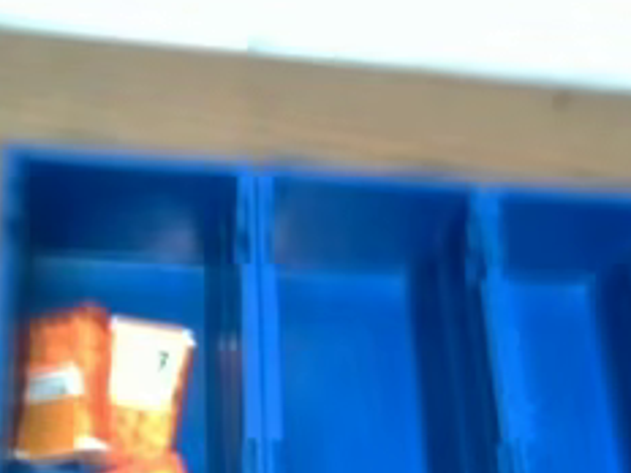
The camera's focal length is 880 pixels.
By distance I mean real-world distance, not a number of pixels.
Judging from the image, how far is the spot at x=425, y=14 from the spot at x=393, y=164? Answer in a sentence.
The actual distance between the spot at x=425, y=14 and the spot at x=393, y=164 is close to 8 cm.
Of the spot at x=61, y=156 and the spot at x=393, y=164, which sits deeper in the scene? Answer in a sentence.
When the spot at x=61, y=156 and the spot at x=393, y=164 are compared by camera distance, the farther is the spot at x=393, y=164.
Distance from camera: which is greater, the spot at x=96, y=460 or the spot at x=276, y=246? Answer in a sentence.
Of the spot at x=96, y=460 and the spot at x=276, y=246, the one farther from the camera is the spot at x=276, y=246.
